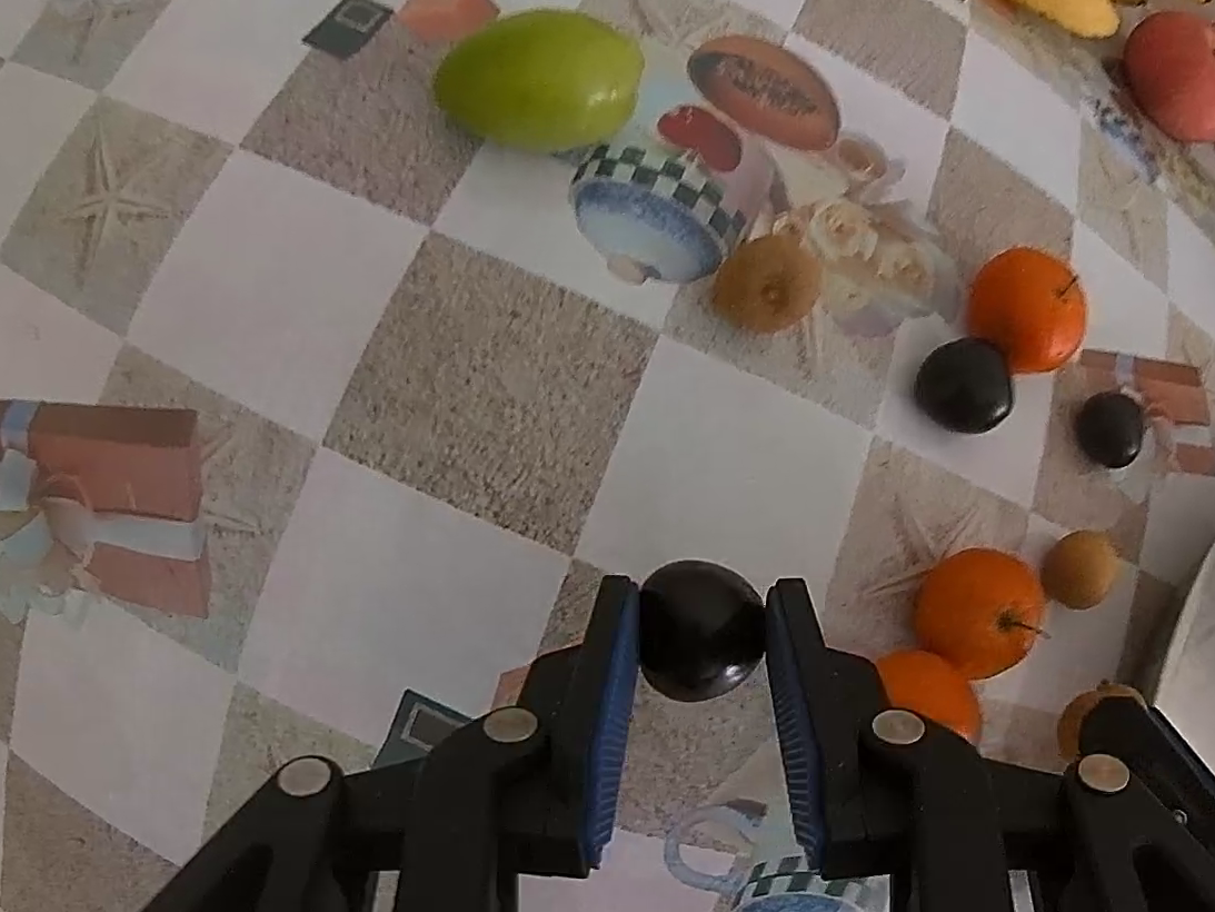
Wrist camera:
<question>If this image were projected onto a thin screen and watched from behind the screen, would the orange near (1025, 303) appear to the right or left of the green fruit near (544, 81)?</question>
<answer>Left</answer>
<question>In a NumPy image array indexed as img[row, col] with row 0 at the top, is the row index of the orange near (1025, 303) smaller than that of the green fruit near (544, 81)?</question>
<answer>No</answer>
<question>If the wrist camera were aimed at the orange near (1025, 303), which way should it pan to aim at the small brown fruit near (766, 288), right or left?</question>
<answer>Left</answer>
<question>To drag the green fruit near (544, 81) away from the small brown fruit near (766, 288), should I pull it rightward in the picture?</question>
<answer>No</answer>
